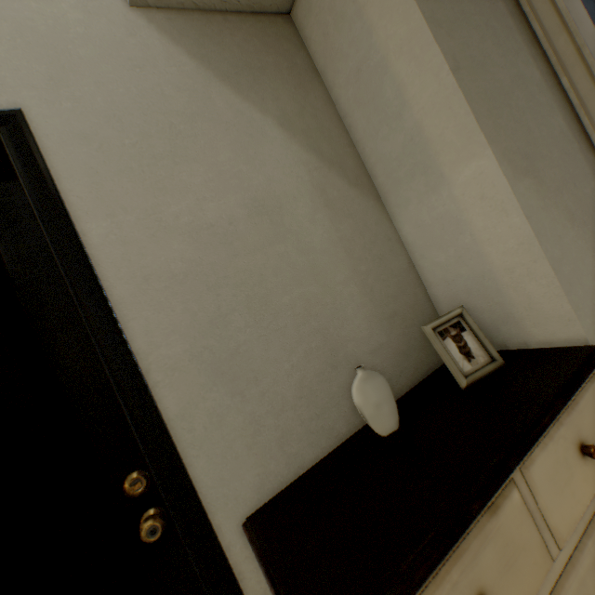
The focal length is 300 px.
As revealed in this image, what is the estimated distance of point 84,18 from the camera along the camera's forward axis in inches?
35.1

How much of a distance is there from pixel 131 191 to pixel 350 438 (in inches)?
37.7

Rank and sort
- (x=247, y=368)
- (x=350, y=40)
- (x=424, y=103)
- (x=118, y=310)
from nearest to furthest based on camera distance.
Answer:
(x=118, y=310) < (x=247, y=368) < (x=424, y=103) < (x=350, y=40)

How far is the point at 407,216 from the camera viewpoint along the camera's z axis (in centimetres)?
113

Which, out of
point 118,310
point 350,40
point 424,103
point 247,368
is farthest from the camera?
point 350,40

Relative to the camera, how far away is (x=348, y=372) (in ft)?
3.20

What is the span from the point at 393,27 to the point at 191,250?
92 cm

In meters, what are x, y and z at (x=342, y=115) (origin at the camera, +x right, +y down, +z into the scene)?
(0.18, -0.74, 1.20)

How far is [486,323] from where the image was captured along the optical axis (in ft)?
3.38

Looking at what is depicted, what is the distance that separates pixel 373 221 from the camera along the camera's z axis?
3.80 ft

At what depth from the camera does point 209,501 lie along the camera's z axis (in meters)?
0.75

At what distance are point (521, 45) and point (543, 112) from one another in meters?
0.27

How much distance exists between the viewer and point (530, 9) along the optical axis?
1054 millimetres

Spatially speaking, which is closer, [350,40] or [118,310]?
[118,310]

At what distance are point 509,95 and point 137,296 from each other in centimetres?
127

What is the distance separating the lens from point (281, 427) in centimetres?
86

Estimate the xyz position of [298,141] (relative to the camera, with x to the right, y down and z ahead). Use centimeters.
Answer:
(1, -58, 110)

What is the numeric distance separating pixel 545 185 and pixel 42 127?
4.69 feet

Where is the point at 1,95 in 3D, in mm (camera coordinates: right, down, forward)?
(-762, -520, 766)

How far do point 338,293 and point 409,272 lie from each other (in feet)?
1.12

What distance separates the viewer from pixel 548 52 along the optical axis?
1.06m

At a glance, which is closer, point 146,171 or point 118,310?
point 118,310

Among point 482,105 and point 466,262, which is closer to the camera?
point 482,105
